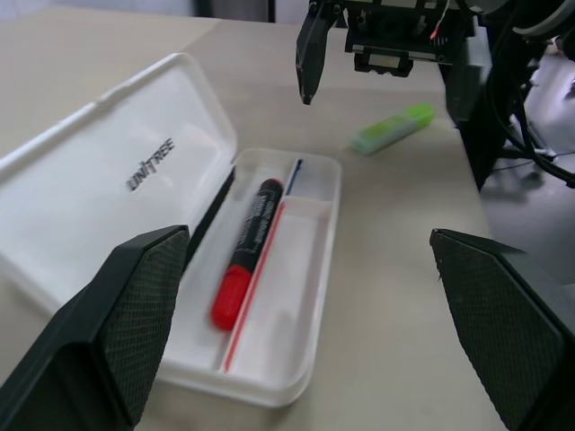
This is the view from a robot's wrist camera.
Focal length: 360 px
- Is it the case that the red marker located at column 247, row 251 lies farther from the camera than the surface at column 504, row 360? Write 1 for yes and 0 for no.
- 1
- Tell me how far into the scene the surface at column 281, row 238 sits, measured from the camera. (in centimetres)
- Looks like 25.4 centimetres.
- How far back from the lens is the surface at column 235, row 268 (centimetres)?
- It's about 22.1 centimetres away.
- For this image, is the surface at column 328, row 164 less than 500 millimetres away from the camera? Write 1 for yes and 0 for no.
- 1
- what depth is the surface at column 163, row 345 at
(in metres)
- The depth is 0.080 metres.
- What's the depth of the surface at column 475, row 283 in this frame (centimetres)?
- 7.9 centimetres from the camera.
